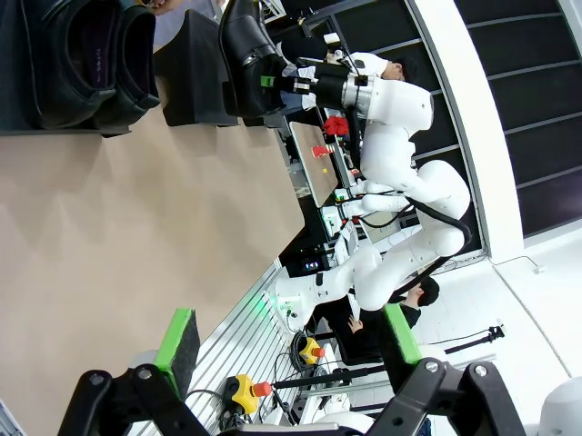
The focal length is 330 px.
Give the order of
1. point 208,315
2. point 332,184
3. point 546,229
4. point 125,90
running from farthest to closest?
point 546,229 > point 332,184 > point 208,315 > point 125,90

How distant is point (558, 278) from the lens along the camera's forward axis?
2767 millimetres

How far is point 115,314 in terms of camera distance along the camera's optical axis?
1.226ft

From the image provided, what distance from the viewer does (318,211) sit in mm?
2202

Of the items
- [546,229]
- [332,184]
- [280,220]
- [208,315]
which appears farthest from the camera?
[546,229]

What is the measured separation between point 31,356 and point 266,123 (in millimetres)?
893

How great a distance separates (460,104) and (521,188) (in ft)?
4.53

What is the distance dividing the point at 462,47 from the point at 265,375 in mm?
4257

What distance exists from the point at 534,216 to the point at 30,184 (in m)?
4.89

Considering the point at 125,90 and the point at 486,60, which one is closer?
the point at 125,90

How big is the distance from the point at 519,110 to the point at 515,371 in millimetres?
3145

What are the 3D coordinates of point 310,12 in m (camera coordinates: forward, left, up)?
(4.000, -0.284, 2.977)

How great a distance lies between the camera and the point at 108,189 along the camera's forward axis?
1.374ft

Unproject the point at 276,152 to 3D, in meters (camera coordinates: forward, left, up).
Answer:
(1.221, 0.051, 0.267)

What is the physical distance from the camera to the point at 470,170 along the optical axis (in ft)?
12.55

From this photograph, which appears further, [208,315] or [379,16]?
[379,16]

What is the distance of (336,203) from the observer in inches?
101.67

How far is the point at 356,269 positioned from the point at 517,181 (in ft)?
12.40

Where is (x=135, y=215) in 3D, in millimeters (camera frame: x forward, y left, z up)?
(459, 233, 11)

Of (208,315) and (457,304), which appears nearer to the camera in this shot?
(208,315)

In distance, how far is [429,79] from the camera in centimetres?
384.0

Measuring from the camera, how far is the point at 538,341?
218.9 centimetres

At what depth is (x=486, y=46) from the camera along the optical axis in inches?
127.24
